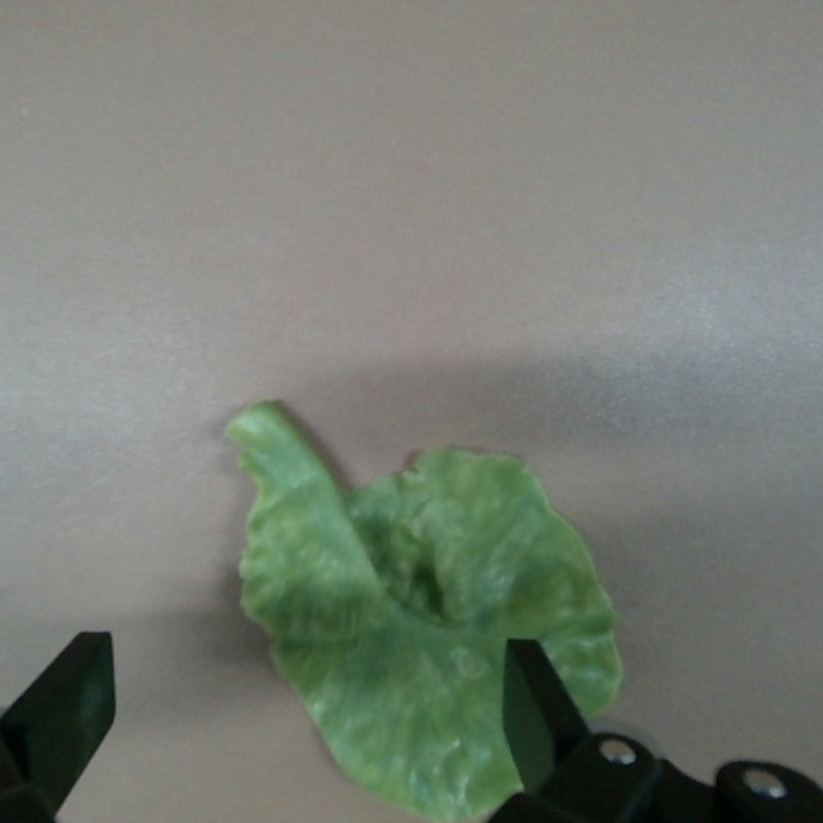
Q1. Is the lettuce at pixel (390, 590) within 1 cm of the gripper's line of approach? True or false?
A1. false

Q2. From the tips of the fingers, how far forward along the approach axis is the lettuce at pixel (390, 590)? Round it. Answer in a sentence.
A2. For the fingertips to be even with the lettuce at pixel (390, 590), the arm must advance 2 in.

